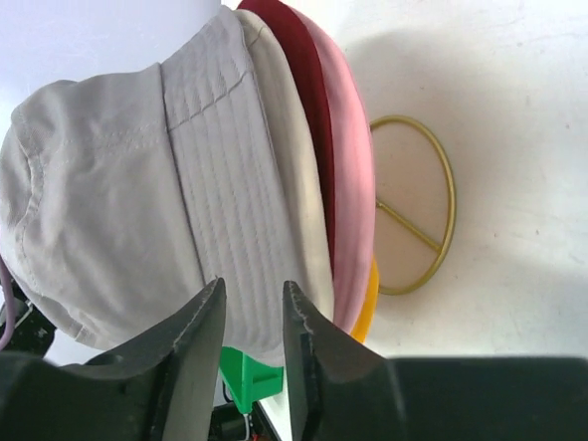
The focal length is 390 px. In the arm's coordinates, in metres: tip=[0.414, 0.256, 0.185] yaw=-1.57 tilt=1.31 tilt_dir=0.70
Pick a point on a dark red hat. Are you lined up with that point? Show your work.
Dark red hat: pixel (319, 128)
Where the gripper would land, going straight down: (532, 270)
Offset right in the image ≈ -0.023 m
Offset up in the image ≈ 0.069 m
Image right, in the arm's axes = (cos(yaw), sin(yaw)) = (cos(-1.57), sin(-1.57)) = (0.001, -1.000)
Image up, in the arm's axes = (-sin(yaw), cos(yaw)) = (1.000, 0.001)
Move = offset right · image right + offset up · image up = -0.023 · (0.001, -1.000) + 0.069 · (1.000, 0.001) = (0.069, 0.023) m
Target = tip + move = (0.414, 0.256) + (0.069, 0.023) = (0.483, 0.279) m
Distance to move = √(0.069² + 0.023²) = 0.073 m
Lined up (within 0.02 m)? 0.073 ≥ 0.02, so no
